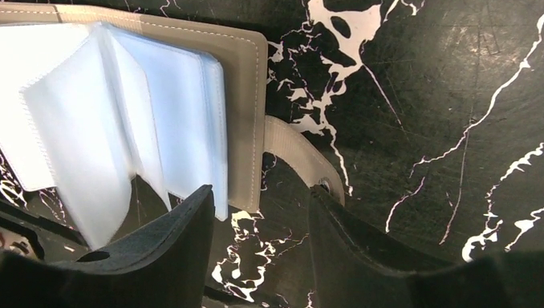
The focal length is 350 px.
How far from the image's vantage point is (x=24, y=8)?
0.166 metres

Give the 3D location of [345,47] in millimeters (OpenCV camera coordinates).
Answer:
(29, -42, 136)

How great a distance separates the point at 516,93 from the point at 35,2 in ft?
0.708

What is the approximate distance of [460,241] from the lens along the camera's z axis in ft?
0.600

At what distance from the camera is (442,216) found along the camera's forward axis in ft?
0.578

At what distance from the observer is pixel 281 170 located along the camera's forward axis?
0.188 m

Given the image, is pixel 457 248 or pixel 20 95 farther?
pixel 457 248

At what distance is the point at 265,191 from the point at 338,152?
53mm

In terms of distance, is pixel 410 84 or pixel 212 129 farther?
pixel 212 129

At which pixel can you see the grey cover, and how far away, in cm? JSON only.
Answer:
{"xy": [242, 71], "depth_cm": 15.1}

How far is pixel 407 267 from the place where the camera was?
2.62 inches

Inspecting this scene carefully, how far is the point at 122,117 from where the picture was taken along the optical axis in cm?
18.7

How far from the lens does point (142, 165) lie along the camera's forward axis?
0.203 metres

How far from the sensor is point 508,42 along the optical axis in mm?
119

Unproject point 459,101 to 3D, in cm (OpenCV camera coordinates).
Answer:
(7.3, -2.1, 13.7)

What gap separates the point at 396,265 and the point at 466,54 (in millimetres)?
93

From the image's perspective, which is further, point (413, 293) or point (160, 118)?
point (160, 118)

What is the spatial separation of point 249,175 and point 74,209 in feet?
0.288
